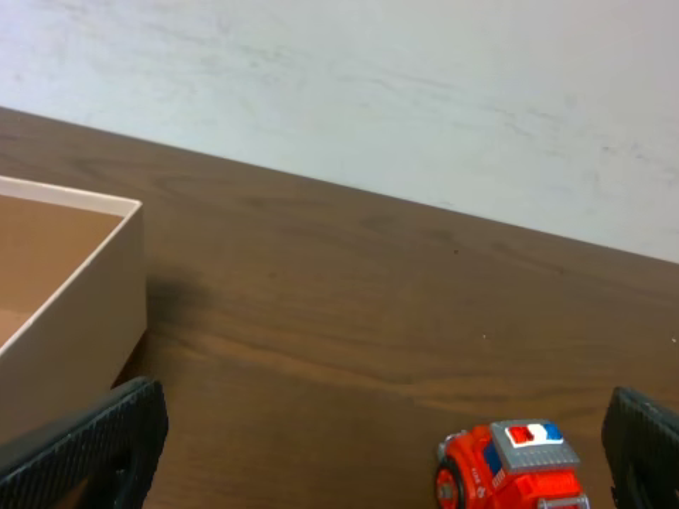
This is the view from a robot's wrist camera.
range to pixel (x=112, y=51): 56.1 centimetres
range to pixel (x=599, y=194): 57.8 centimetres
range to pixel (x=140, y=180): 52.3 centimetres
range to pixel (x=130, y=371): 30.5 centimetres
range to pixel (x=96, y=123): 61.1 centimetres
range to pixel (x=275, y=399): 30.5 centimetres
